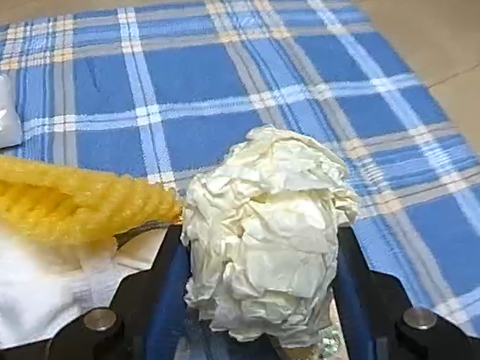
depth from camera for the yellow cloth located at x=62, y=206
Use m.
approximately 0.108 m
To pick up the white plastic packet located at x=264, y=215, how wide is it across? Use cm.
approximately 3.9 cm
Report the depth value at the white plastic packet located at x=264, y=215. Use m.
approximately 0.098 m
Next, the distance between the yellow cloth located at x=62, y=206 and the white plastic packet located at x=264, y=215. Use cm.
approximately 5.7 cm
